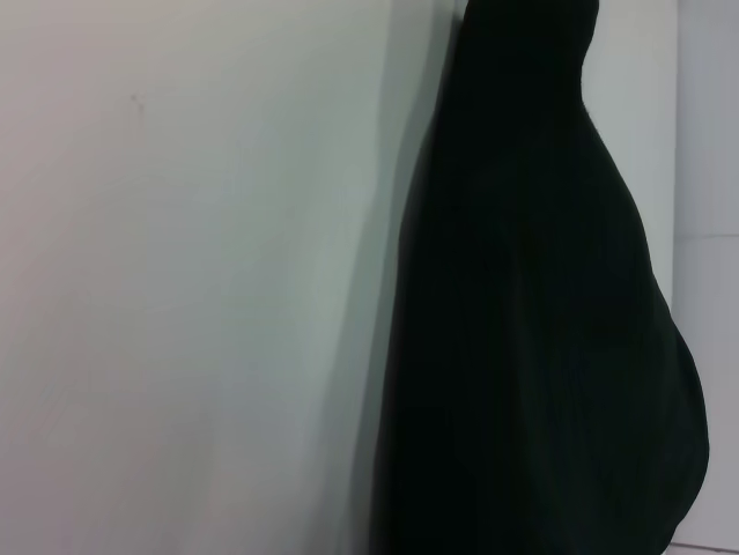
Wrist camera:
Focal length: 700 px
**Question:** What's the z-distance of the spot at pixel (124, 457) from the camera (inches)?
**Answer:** 4.6 in

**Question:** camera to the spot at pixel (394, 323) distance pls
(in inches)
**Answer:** 8.2 in

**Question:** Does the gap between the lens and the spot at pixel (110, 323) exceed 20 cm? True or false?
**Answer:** false

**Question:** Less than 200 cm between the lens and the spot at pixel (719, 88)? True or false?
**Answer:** true

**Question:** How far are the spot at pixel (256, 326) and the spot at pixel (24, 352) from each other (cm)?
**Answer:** 5.4 cm

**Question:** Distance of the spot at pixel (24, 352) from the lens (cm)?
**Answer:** 10.3 cm

